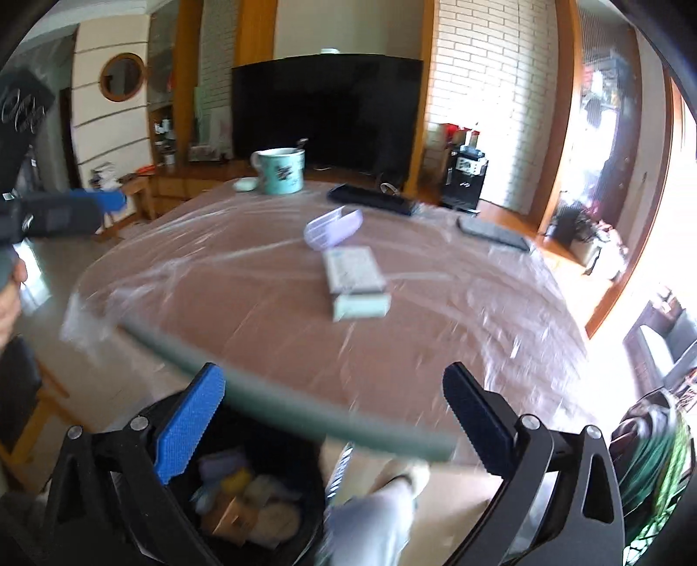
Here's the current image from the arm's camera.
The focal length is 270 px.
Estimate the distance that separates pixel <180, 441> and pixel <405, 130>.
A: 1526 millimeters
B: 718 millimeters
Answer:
A
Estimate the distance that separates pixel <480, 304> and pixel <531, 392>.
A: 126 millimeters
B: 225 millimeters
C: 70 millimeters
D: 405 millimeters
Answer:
A
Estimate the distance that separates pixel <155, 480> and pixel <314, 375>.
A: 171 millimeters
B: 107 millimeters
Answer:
A
